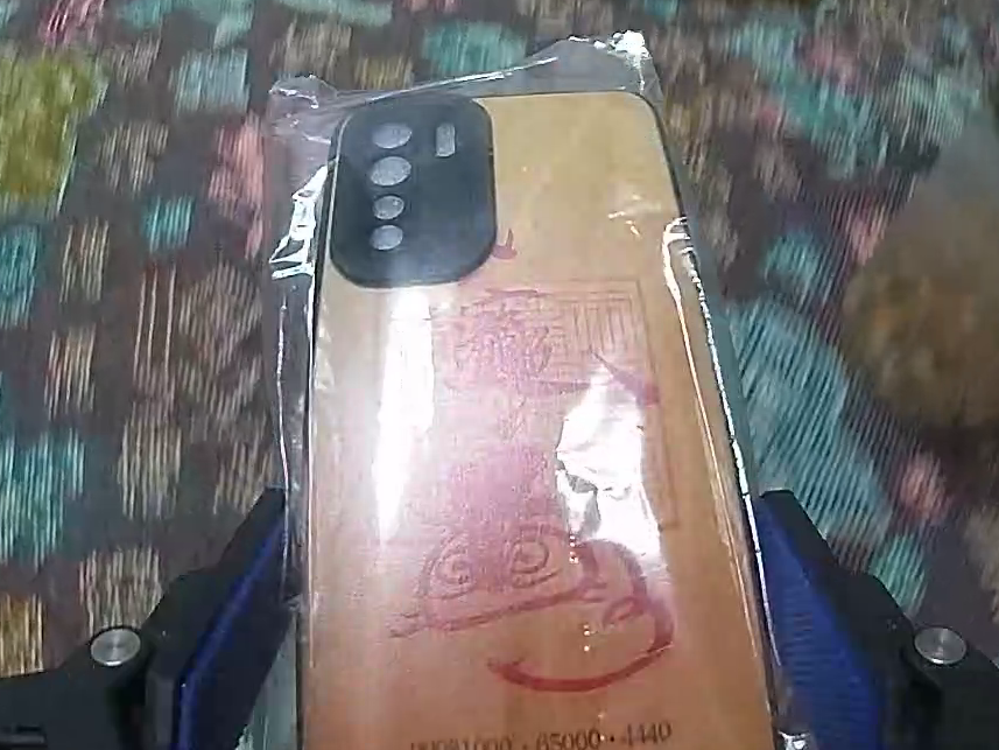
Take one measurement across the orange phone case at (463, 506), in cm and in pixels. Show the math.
True size ~ 7.0 cm
Edge pixels: (304, 520), (740, 484)
Size in the image = sqrt((740 - 304)**2 + (520 - 484)**2) = 437 px
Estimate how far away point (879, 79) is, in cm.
36.3
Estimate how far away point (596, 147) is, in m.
0.15
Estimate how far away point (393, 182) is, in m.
0.15
